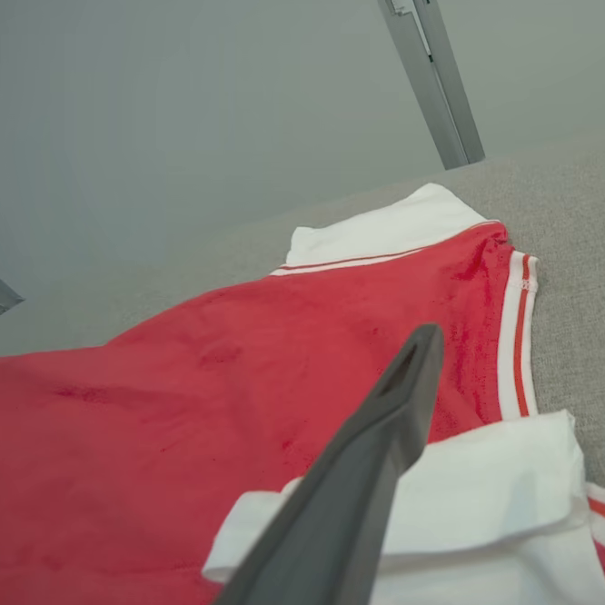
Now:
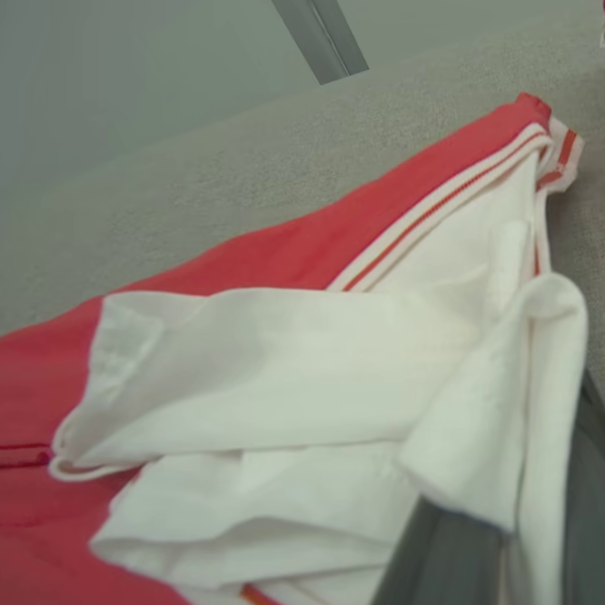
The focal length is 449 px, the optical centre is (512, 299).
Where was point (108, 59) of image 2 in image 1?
[271, 126]
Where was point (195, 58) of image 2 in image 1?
[342, 129]
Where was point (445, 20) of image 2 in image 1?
[553, 107]
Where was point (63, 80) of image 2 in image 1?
[230, 140]
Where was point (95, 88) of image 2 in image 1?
[255, 148]
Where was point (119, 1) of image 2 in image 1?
[291, 81]
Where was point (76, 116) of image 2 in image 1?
[234, 170]
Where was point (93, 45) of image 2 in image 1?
[261, 114]
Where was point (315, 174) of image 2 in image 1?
[515, 234]
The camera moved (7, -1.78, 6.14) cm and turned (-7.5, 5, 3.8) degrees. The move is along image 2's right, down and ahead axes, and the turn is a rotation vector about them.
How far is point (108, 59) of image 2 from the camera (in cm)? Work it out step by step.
Same point in image 1: (271, 126)
Lens distortion: too large to triangulate
Depth by eye ~ 55.7 cm
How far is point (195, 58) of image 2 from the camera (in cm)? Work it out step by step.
Same point in image 1: (342, 129)
Lens distortion: too large to triangulate
Depth by eye ~ 57.1 cm
